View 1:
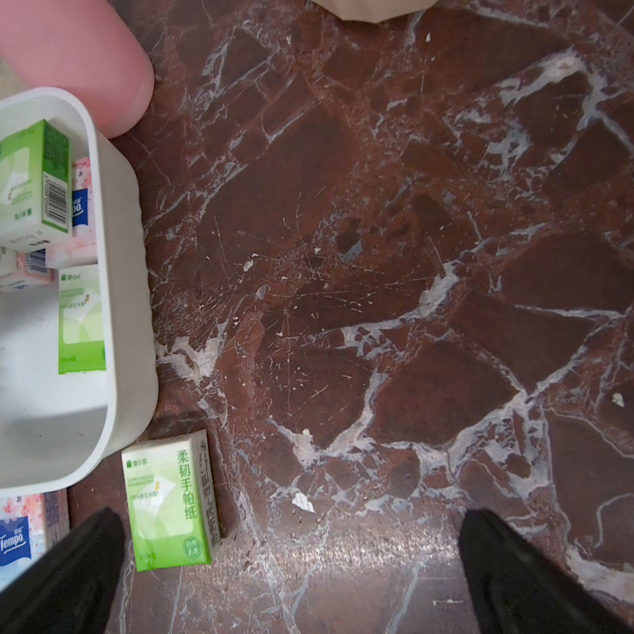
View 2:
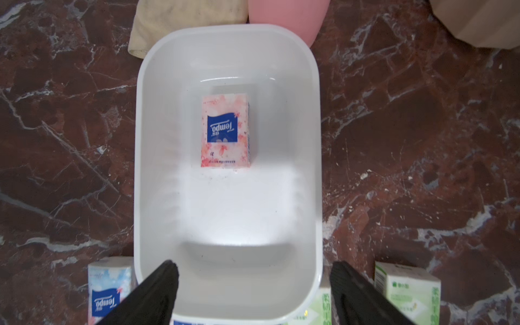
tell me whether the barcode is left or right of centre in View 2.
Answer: right
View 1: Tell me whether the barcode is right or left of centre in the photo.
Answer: left
